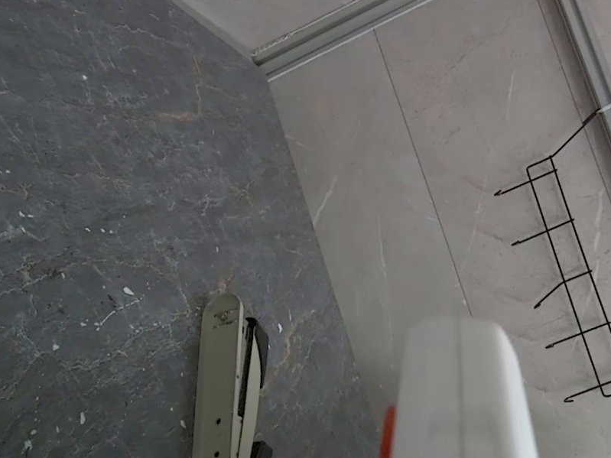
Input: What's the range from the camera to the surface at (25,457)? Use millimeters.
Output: 331 mm
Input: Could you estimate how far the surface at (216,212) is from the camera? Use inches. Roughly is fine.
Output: 24 in
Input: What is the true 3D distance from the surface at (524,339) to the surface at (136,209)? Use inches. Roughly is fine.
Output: 21 in
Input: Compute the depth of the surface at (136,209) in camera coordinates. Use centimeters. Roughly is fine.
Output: 49 cm
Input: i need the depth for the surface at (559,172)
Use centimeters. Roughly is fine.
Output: 71 cm
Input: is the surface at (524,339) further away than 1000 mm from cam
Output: No
